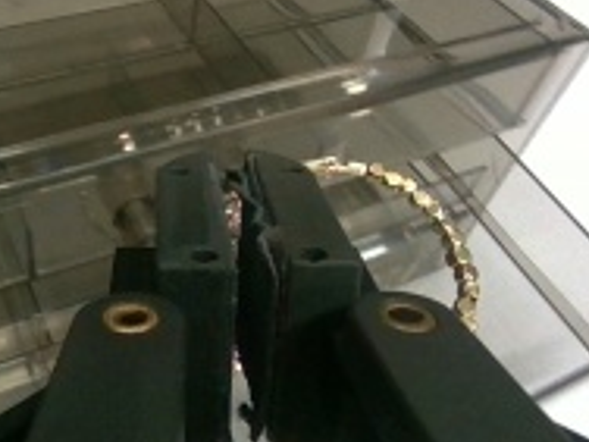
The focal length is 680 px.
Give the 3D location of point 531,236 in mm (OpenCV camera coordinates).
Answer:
(69, 4, 220)

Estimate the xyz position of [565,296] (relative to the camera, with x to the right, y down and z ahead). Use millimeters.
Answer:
(75, 21, 213)

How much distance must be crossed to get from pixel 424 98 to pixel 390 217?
0.163ft

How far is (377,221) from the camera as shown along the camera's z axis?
8.30 inches

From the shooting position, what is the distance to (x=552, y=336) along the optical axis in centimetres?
26.2

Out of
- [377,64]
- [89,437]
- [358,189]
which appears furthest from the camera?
[358,189]

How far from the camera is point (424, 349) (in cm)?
7.1

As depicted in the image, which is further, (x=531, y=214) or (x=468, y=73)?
(x=531, y=214)

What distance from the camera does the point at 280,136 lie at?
0.495ft

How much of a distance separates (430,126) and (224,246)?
11.7 cm

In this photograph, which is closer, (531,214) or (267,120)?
(267,120)

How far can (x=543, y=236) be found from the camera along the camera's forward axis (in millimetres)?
216

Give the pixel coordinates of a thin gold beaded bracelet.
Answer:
[421, 224]

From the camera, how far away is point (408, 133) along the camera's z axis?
182 millimetres

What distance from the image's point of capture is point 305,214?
9.0 centimetres

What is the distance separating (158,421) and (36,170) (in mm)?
77

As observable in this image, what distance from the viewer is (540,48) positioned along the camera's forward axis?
0.18m

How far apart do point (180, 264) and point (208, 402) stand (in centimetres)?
1.6
